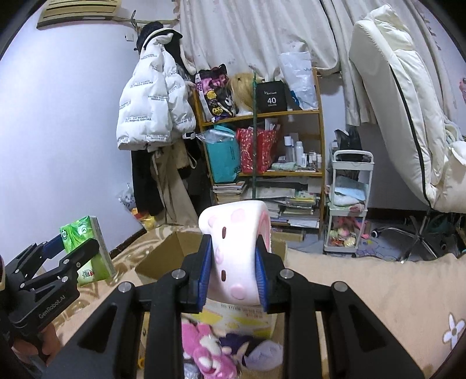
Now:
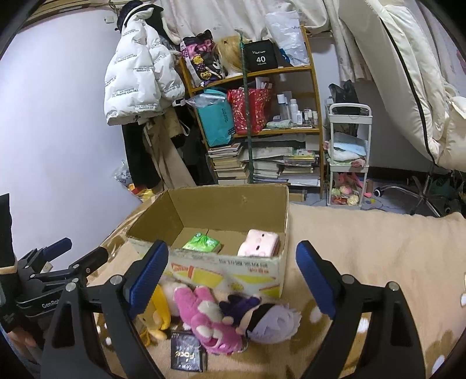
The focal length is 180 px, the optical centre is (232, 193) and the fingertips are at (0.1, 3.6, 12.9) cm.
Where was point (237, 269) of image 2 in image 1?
[235, 313]
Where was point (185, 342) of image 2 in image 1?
[185, 369]
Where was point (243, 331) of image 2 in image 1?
[239, 358]
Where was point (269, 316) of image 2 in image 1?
[262, 346]
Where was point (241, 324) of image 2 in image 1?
[238, 352]
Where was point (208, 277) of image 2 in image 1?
[208, 315]
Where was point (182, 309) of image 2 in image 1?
[185, 342]
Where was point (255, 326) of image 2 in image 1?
[251, 352]
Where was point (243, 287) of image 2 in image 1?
[239, 327]
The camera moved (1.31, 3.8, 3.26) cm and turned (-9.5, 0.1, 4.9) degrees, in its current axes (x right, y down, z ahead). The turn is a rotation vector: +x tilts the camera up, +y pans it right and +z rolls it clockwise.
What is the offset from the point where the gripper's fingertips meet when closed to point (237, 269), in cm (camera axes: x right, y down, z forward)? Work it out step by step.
In image 1: (235, 313)
Lens distortion: too large to triangulate
Depth by eye: about 20.2 cm
Right of the camera: about 0.6 cm
Down from the camera: about 9.1 cm
From the fingertips = (right, down, depth) - fingertips = (0.6, 9.1, 20.2) - (0.1, 3.6, 12.9) = (0.5, 5.5, 7.3) cm
Between the fingers? no
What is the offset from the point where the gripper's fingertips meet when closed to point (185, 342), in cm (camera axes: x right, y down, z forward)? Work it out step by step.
In image 1: (185, 369)
Lens distortion: too large to triangulate
Depth by eye: about 17.7 cm
Right of the camera: about -6.5 cm
Down from the camera: about 20.3 cm
From the fingertips = (right, down, depth) - fingertips = (-6.5, 20.3, 17.7) - (0.1, 3.6, 12.9) = (-6.6, 16.7, 4.8) cm
Between the fingers? no
